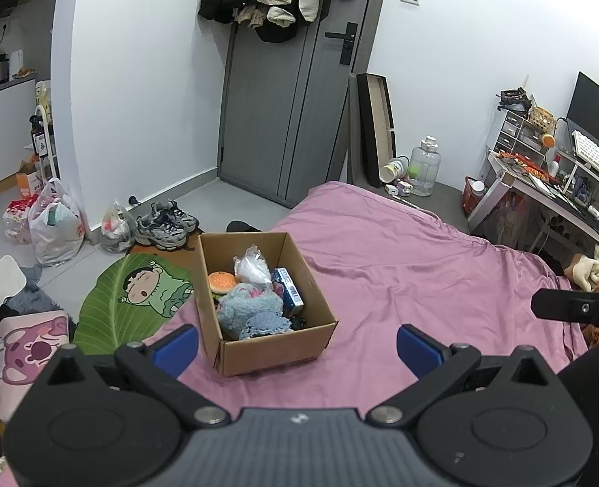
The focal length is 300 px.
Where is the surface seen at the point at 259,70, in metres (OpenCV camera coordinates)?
(-0.211, -0.925, 1.420)

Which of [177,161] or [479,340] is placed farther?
[177,161]

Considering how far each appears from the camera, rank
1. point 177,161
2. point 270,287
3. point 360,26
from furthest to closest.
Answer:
point 177,161
point 360,26
point 270,287

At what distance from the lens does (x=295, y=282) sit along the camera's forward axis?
1.625 ft

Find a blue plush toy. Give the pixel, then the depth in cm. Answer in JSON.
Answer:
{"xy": [249, 309], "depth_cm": 40.3}

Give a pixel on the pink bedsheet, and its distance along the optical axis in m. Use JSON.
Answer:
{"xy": [424, 277], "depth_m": 0.634}

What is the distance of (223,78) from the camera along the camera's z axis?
1507 mm

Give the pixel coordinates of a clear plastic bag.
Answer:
[253,269]

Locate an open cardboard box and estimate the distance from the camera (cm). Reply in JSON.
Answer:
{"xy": [274, 346], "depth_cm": 36.1}

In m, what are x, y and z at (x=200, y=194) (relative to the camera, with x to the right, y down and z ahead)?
(-0.578, -0.293, 1.697)

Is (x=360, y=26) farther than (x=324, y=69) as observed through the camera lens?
No

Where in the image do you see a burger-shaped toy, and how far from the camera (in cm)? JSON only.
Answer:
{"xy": [222, 282], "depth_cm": 46.5}

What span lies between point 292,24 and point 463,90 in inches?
32.29

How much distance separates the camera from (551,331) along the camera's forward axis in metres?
0.53

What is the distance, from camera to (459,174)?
3.975 ft

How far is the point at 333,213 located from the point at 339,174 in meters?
0.79

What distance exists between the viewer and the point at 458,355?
81 mm

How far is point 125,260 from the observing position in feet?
3.75

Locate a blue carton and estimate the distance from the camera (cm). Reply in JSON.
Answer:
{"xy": [288, 291], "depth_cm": 46.9}

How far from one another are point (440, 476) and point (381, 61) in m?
1.44

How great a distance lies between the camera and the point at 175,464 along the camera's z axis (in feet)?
0.13

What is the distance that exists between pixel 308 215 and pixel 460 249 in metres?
0.42

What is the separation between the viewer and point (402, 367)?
1.431 ft
